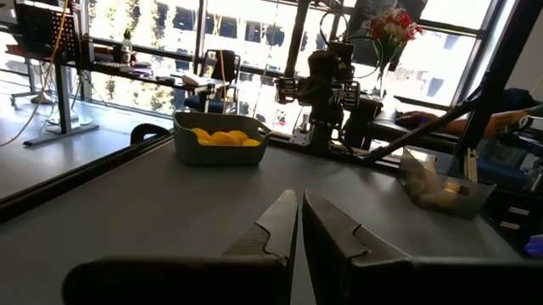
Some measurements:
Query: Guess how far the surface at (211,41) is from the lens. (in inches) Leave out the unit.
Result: 131.2
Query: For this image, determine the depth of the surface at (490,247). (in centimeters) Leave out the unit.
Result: 47.7
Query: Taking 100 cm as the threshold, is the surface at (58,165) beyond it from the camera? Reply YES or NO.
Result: YES.
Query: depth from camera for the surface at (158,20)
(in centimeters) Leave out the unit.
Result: 331.1
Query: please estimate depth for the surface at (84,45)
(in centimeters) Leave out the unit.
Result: 219.6
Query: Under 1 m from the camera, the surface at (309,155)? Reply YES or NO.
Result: YES.
